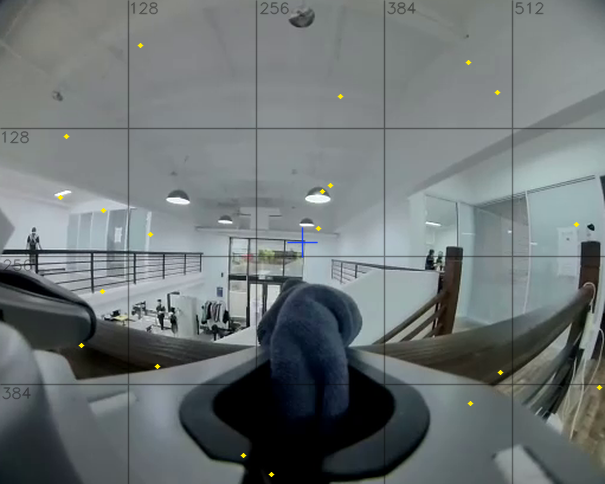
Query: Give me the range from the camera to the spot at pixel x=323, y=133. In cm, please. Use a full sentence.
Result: The distance from the camera to the spot at pixel x=323, y=133 is 331cm.
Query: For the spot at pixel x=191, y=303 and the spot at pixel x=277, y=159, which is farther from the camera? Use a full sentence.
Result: Of the spot at pixel x=191, y=303 and the spot at pixel x=277, y=159, the one with the larger depth is the spot at pixel x=191, y=303.
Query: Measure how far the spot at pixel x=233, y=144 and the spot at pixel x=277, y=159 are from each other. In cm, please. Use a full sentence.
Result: From the spot at pixel x=233, y=144 to the spot at pixel x=277, y=159 it is 108cm.
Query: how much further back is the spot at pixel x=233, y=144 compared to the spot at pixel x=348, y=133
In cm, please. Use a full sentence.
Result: The distance from the camera to the spot at pixel x=233, y=144 exceeds that to the spot at pixel x=348, y=133 by 49cm.
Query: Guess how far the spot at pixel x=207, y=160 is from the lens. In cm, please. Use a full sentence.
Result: The image puts the spot at pixel x=207, y=160 at a depth of 418cm.
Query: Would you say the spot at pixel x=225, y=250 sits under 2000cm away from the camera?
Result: yes
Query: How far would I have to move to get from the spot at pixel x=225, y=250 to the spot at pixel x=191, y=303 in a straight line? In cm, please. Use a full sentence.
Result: The spot at pixel x=191, y=303 lies at a distance from the spot at pixel x=225, y=250 of about 286cm.
